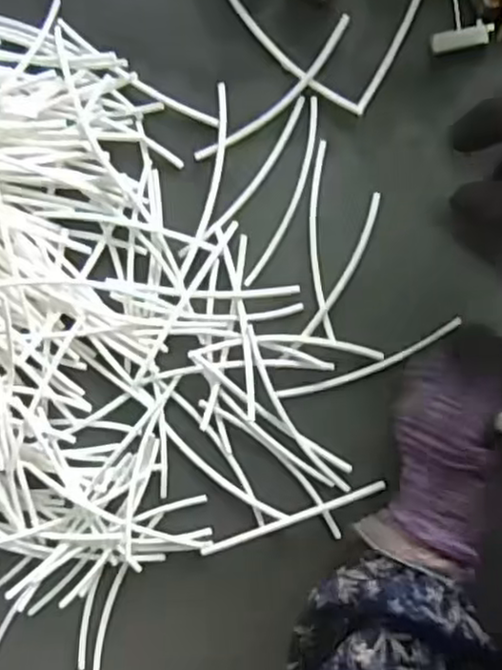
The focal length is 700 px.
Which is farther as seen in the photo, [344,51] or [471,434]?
[344,51]

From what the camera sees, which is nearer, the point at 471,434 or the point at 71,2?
the point at 471,434

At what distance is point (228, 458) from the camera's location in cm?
46.4

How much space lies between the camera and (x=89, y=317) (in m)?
0.462

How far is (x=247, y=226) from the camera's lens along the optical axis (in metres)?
0.459

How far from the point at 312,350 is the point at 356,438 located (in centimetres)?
6.5

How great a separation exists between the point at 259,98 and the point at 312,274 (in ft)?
0.386

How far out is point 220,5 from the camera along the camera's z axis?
459 mm

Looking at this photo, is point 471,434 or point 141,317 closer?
point 471,434

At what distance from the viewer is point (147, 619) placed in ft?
1.603

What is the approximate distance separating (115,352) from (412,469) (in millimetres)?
207

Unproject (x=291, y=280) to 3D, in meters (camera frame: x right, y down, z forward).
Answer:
(0.027, -0.035, 0.457)

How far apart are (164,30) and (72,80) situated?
2.67 inches

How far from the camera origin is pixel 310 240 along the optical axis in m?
0.455

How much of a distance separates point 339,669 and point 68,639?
208 mm

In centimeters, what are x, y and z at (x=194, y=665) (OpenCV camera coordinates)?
(-4.0, 23.5, 49.1)

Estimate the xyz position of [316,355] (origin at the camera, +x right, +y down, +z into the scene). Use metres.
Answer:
(0.043, 0.013, 0.454)

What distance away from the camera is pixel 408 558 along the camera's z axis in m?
0.393

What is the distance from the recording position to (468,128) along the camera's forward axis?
1.234ft

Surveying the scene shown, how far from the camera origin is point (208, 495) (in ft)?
1.552
